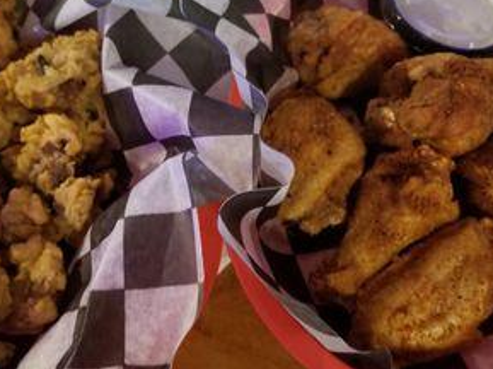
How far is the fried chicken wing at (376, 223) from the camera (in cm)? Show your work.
Edges: (314, 274), (453, 168)
True size ≈ 7.6 cm
Size in pixels = √((453 - 314)² + (274 - 168)²) = 175 px
Focal length ≈ 730 px
Depth = focal length · true size / size in pixels = 730 · 7.6 / 175 = 31.7 cm
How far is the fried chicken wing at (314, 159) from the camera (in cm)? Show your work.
Edges: (312, 92), (312, 233)
True size ≈ 6.3 cm
Size in pixels = 233 - 92 = 141 px
Depth = focal length · true size / size in pixels = 730 · 6.3 / 141 = 32.6 cm
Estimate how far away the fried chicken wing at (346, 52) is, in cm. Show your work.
Edges: (298, 78), (386, 23)
True size ≈ 5.1 cm
Size in pixels = √((386 - 298)² + (78 - 23)²) = 104 px
Depth = focal length · true size / size in pixels = 730 · 5.1 / 104 = 35.8 cm
